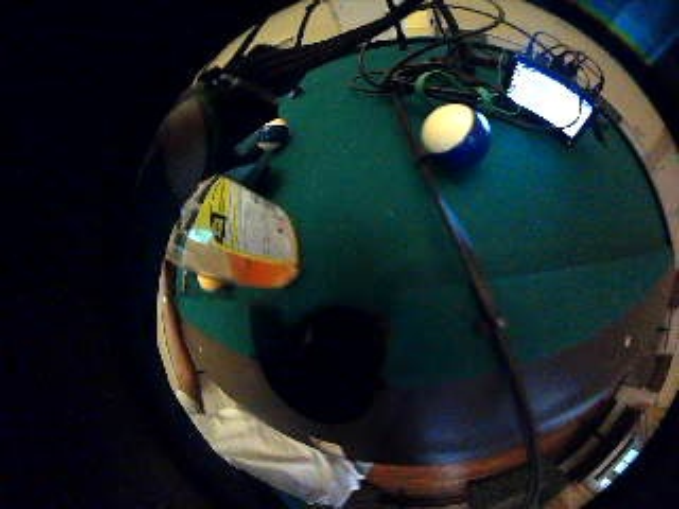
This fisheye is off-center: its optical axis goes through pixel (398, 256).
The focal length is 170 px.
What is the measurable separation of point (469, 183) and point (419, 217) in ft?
0.203

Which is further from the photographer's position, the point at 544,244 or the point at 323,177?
the point at 323,177

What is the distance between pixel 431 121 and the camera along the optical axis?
118mm

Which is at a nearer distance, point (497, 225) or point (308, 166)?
point (497, 225)

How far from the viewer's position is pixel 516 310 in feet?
0.311

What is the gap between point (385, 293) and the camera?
5.05 inches

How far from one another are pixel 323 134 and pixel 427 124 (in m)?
0.169

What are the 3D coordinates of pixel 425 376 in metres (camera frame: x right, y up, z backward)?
(0.019, -0.083, -0.102)

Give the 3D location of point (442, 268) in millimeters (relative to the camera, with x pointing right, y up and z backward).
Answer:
(34, -9, -133)

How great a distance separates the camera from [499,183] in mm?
142

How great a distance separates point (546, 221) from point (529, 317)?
0.327 ft

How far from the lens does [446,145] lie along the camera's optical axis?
11.2 cm

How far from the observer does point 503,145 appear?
0.151 m

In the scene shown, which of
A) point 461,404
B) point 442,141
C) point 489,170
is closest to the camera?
point 461,404

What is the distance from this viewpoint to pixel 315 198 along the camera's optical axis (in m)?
0.169

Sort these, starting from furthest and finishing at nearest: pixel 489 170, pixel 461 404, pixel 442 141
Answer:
pixel 489 170 → pixel 442 141 → pixel 461 404

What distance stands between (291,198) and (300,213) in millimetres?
32

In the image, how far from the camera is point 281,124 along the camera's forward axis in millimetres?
177

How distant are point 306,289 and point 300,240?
2.01 inches

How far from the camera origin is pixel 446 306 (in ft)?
0.371

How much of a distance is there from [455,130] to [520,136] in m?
0.136

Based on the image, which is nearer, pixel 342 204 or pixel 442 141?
pixel 442 141

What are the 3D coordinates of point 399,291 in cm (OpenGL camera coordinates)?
(0.1, -2.6, -12.7)
